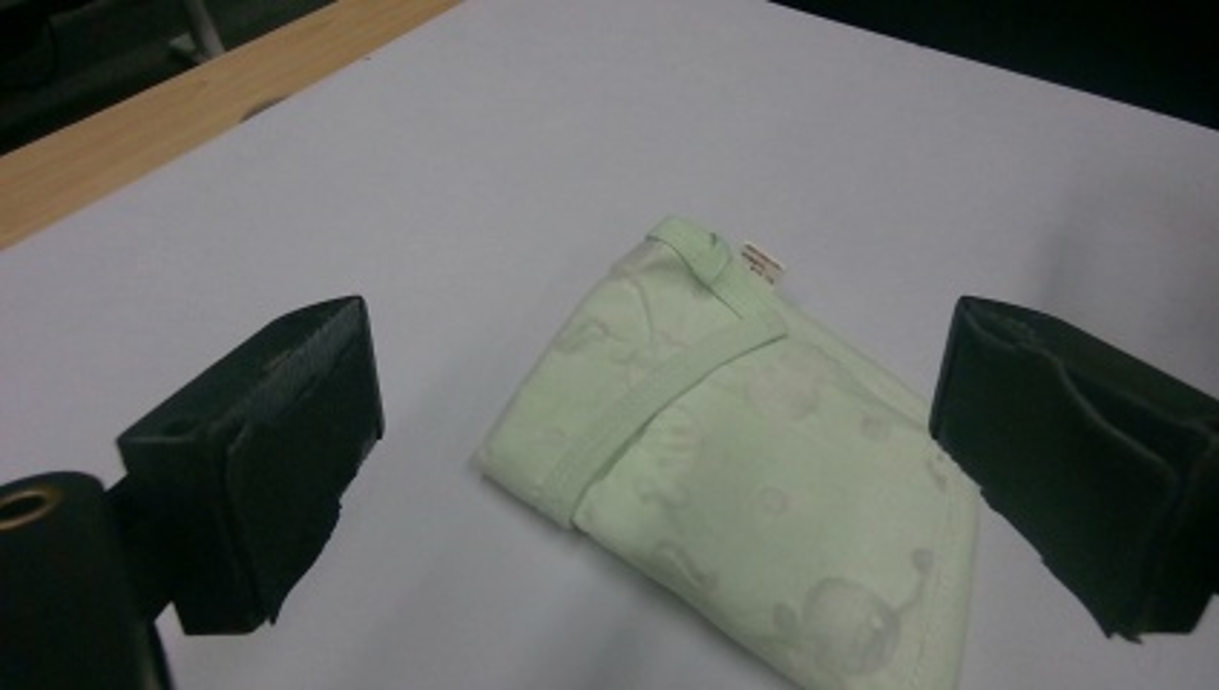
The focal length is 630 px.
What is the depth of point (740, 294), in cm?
21.8
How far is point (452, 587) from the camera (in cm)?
17.3
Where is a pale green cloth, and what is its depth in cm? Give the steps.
Pixel: (708, 438)
Edge pixels: (562, 330), (967, 599)
Span in pixels = √((967 - 562)² + (599 - 330)²) = 486 px
True span ≈ 14.0 cm
Depth = focal length × true span / span in pixels = 630 × 14.0 / 486 = 18.1 cm
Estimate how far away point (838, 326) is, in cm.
23.8
